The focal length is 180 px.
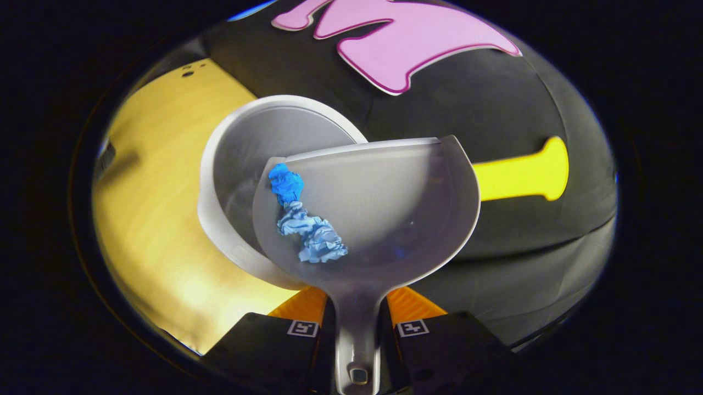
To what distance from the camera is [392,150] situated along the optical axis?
0.573 ft

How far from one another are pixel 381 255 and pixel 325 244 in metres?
0.05

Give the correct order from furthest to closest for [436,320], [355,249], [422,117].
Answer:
[422,117] > [355,249] > [436,320]

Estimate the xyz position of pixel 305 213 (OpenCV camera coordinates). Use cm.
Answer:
(-4.8, 1.3, 17.3)

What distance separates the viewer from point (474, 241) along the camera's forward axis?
447mm

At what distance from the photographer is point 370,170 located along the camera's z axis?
0.17m

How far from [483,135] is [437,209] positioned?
21.7cm

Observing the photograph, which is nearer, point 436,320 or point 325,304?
point 436,320

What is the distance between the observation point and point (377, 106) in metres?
0.27

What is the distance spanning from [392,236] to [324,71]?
1.045 ft

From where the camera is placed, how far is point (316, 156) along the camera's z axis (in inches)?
7.40

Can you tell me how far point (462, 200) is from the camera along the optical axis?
0.13m

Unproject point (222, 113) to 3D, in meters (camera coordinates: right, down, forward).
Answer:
(-0.261, -0.202, 0.235)

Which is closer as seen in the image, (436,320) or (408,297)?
(436,320)

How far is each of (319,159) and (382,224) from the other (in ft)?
0.34

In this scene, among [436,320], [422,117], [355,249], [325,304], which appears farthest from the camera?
[422,117]

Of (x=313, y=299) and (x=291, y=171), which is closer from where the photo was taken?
(x=313, y=299)

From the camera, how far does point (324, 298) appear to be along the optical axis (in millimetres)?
105

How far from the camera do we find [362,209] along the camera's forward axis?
169mm

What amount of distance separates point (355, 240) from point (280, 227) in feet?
0.24

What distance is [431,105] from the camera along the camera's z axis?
225 millimetres

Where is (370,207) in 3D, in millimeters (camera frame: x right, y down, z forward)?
(18, 6, 168)

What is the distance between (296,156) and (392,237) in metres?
0.15
